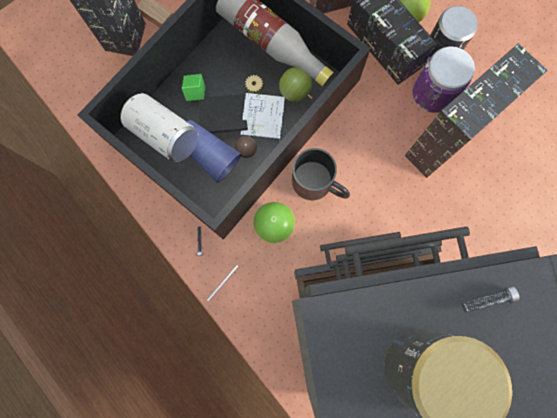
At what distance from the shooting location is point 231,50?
37.57 inches

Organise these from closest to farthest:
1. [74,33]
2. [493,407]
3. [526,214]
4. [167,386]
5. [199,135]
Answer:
[493,407] → [199,135] → [526,214] → [74,33] → [167,386]

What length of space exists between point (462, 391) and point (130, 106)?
2.143 ft

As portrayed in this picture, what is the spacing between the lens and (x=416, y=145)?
84.5 cm

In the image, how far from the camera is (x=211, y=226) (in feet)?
2.530

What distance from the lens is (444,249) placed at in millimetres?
881

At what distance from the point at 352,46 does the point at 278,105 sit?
6.50 inches

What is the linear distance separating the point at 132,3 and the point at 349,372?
75.0cm

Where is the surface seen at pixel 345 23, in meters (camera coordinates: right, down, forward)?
(0.133, -0.365, 0.967)

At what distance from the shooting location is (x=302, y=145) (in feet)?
2.977

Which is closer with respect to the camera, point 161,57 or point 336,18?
point 161,57

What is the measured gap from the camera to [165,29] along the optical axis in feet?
2.742

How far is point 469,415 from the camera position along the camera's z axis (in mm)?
358

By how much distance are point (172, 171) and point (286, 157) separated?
8.57 inches

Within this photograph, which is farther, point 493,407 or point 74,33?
point 74,33

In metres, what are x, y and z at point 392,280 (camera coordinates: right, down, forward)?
(0.114, 0.072, 0.496)

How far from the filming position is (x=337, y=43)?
86.1 cm
